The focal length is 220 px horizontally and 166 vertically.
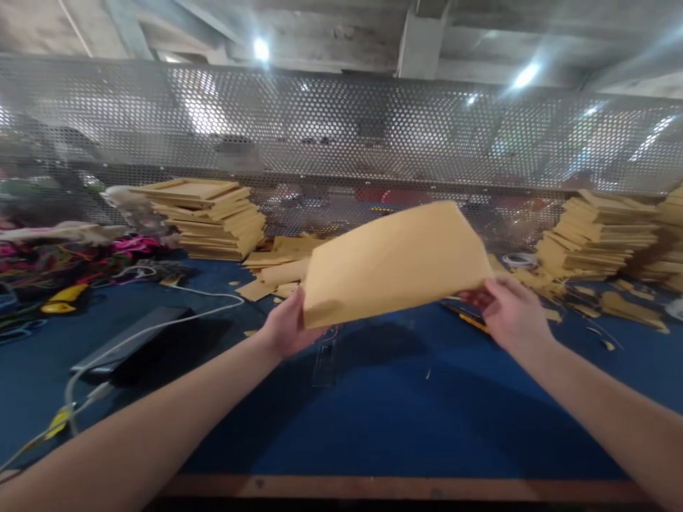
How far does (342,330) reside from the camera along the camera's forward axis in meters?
0.39

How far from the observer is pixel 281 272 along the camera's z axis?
52.5 centimetres

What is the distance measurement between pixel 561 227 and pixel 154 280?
101.7 cm

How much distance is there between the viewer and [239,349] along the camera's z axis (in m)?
0.28

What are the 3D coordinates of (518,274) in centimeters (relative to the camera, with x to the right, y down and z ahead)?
(48.7, 6.7, 54.0)

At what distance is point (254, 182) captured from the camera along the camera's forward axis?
0.60 meters

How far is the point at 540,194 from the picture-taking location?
48.5 cm

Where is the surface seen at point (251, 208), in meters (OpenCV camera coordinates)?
(-0.216, -0.157, 0.591)

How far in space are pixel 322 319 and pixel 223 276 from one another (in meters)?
0.37

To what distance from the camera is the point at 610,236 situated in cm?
40.7

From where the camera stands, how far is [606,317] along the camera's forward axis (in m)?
0.38

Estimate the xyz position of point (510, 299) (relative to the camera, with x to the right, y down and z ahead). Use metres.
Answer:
(0.217, 0.075, 0.253)

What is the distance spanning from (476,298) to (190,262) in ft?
2.14

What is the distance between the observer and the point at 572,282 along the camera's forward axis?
0.49 meters

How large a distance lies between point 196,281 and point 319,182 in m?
0.42

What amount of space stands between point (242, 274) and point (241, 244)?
96mm

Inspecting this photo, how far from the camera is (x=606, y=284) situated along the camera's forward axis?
1.594 ft
